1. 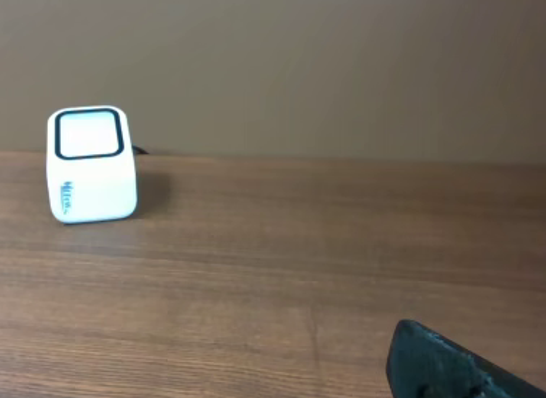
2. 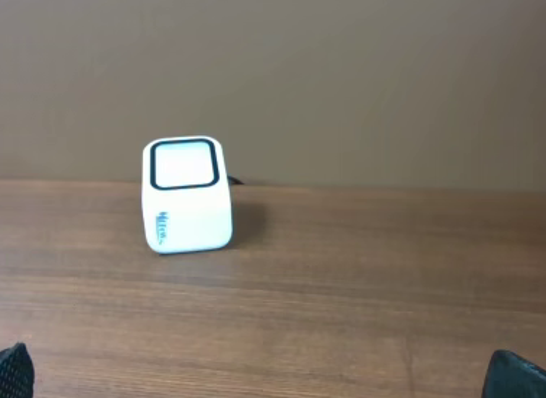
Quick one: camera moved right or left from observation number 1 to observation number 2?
left
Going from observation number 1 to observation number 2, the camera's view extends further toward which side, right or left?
left
